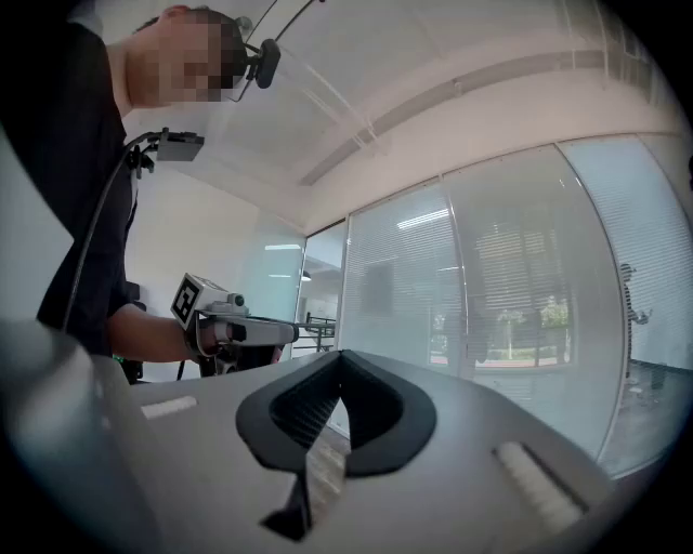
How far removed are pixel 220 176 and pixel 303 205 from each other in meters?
1.328

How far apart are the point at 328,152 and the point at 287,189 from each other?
0.875m

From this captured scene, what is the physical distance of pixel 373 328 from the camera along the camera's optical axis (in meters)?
1.270

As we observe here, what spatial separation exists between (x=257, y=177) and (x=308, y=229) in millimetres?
1096

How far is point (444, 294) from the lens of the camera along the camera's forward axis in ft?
3.112

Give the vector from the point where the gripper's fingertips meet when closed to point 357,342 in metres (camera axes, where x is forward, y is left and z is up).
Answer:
(1.222, -0.132, -0.531)

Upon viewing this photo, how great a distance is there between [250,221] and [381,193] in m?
1.527

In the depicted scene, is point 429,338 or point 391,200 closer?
point 429,338

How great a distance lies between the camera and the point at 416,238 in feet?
3.918

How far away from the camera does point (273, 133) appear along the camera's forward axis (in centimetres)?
172.5

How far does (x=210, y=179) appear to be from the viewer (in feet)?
5.073

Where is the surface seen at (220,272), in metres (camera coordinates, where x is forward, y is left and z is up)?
(1.463, 1.259, 0.014)

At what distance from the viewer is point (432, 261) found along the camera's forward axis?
1070 millimetres

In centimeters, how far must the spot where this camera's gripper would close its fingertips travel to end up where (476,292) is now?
105.6

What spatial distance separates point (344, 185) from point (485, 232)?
1750mm

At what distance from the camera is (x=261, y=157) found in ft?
6.654

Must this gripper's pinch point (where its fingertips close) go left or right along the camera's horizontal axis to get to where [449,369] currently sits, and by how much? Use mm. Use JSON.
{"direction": "right", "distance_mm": 651}

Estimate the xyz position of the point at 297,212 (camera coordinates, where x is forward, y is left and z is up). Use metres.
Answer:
(2.480, 0.728, 0.970)

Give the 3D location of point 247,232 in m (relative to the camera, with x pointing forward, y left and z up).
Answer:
(1.739, 1.117, 0.485)

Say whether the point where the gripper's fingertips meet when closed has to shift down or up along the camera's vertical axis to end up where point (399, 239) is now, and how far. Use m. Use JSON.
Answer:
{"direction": "up", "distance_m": 0.333}

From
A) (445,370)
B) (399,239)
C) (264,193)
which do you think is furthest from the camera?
(264,193)

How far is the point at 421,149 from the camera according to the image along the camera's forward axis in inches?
50.53

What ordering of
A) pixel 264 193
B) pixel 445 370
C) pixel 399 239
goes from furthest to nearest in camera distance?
1. pixel 264 193
2. pixel 399 239
3. pixel 445 370

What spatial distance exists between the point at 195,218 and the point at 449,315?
2351 millimetres

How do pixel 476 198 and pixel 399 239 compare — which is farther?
pixel 399 239

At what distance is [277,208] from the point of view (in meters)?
2.248
